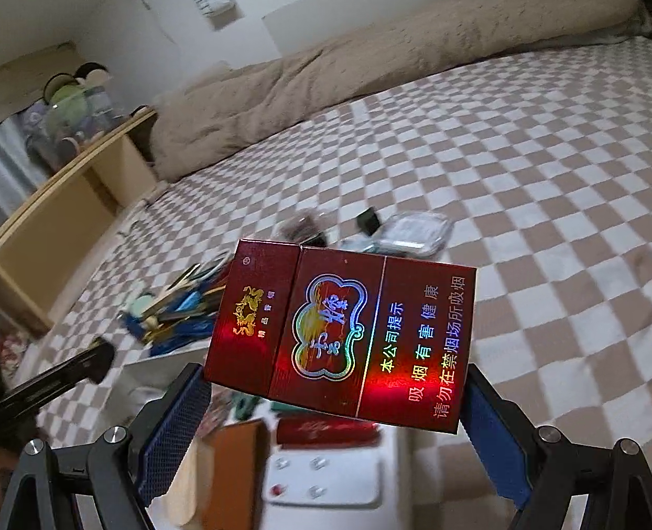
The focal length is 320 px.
[INFO] point <68, 163> observed depth: 0.710 m
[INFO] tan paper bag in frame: no
[INFO] red cigarette pack pixel: <340, 337>
